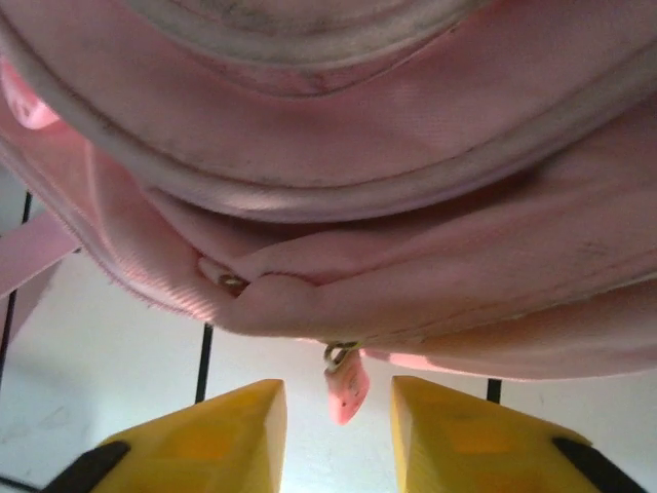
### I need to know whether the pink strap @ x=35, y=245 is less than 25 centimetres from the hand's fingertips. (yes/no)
yes

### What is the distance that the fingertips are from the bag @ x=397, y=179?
roughly 53 millimetres

